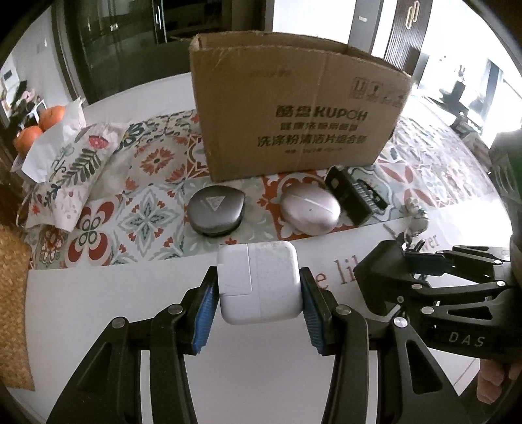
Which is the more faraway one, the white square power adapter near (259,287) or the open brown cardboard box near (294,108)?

The open brown cardboard box, it's more distant.

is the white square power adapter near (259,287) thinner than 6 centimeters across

Yep

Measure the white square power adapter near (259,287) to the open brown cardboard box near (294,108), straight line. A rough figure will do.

approx 15 centimeters

